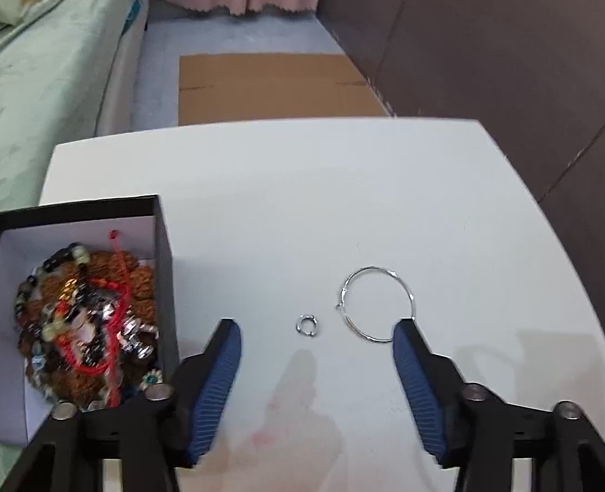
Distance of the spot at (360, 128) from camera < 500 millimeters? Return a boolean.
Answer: True
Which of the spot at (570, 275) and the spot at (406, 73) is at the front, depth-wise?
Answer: The spot at (570, 275)
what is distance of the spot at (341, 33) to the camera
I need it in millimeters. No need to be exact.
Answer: About 1237 millimeters
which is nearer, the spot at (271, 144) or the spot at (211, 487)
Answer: The spot at (211, 487)
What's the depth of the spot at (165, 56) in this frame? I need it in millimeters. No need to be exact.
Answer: About 1056 millimeters
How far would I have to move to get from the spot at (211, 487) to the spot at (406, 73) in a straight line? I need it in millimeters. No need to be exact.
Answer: About 1093 millimeters
